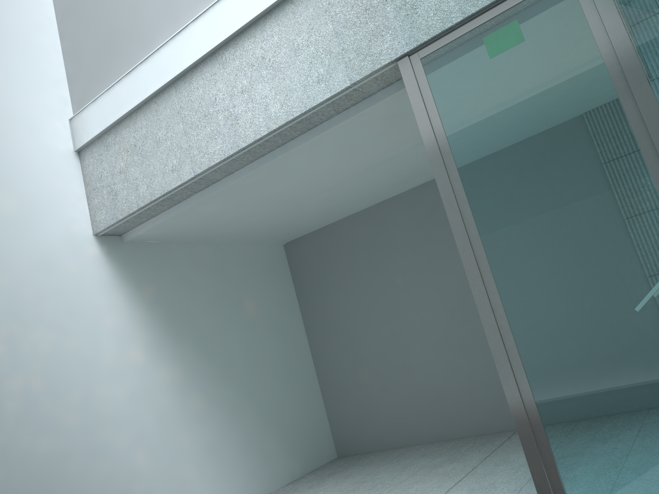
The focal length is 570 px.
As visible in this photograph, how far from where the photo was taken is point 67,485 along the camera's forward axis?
319 centimetres

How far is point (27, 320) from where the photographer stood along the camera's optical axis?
10.9ft

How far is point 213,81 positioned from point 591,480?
266 cm

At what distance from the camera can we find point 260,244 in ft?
17.1

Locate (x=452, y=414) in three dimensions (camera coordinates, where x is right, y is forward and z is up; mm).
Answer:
(967, 4475, -1471)

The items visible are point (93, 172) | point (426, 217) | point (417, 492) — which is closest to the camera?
point (417, 492)

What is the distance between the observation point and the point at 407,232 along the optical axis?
4.75 metres

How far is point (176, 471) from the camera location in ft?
12.3

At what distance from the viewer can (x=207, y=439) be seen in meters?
4.04

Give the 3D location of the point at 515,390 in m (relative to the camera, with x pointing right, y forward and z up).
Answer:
(0.73, 2.25, -0.64)

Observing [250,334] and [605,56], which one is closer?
[605,56]

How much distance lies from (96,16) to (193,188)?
59.7 inches

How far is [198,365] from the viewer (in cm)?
420

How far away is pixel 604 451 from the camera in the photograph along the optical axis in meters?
2.07

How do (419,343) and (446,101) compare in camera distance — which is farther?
(419,343)

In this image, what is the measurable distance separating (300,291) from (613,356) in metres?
3.56

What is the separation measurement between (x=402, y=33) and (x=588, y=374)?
5.31 ft

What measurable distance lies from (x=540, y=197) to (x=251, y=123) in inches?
61.5

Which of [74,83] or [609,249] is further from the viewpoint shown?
[74,83]

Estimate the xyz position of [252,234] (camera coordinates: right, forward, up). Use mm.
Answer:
(-650, 4819, -61)

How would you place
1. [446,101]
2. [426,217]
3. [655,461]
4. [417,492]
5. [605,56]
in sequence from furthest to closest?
[426,217] > [417,492] > [446,101] > [605,56] > [655,461]

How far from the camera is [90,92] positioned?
396 cm

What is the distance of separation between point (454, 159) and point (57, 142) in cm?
281
